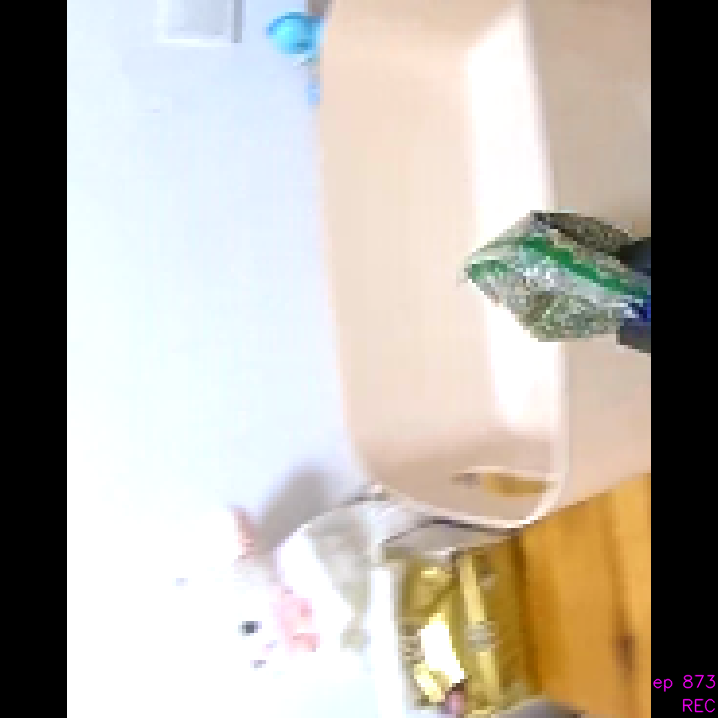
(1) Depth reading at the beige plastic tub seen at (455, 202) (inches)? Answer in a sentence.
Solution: The camera sees the beige plastic tub seen at (455, 202) at a depth of 17.5 in.
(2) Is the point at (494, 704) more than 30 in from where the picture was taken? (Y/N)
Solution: N
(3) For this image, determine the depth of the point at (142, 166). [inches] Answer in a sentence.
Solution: The distance between the lens and the point at (142, 166) is 25.4 in.
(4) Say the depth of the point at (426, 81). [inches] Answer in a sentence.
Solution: In this image, the depth of the point at (426, 81) is roughly 17.1 in.
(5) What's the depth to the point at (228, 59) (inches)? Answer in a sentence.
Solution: The point at (228, 59) appears at a camera distance of 27.5 in.
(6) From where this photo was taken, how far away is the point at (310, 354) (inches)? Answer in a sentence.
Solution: Looking through the camera, the point at (310, 354) is about 27.0 in away.
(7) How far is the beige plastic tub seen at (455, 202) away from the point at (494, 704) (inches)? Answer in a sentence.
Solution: Measured in 3D, the distance from the beige plastic tub seen at (455, 202) to the point at (494, 704) is 13.8 in.
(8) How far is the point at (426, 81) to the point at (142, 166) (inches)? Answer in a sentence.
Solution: In the real scene, the point at (426, 81) and the point at (142, 166) are separated by 13.2 in, point to point.
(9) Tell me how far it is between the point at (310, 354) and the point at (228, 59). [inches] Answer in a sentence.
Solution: The distance of the point at (310, 354) from the point at (228, 59) is about 13.2 in.
